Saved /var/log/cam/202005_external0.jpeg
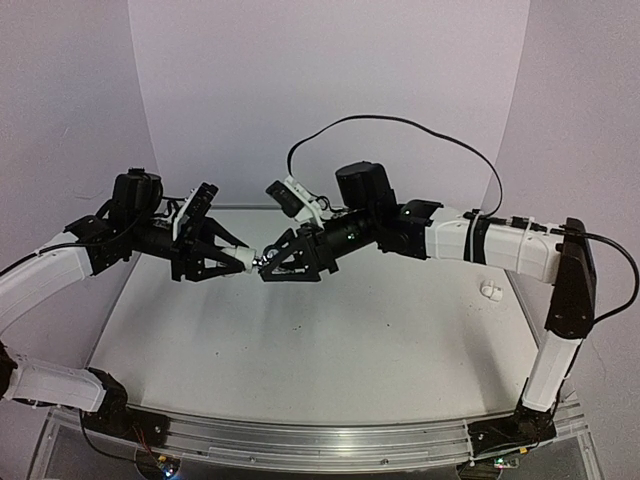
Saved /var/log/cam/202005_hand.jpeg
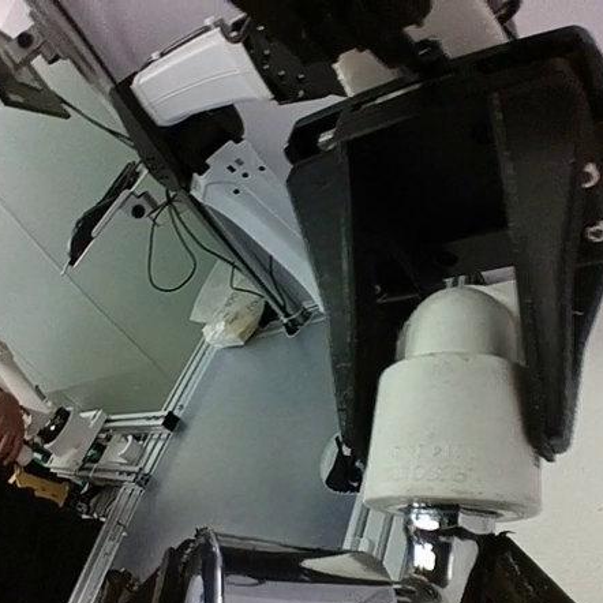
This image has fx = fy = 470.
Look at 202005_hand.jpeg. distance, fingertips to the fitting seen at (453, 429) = 1.6 inches.
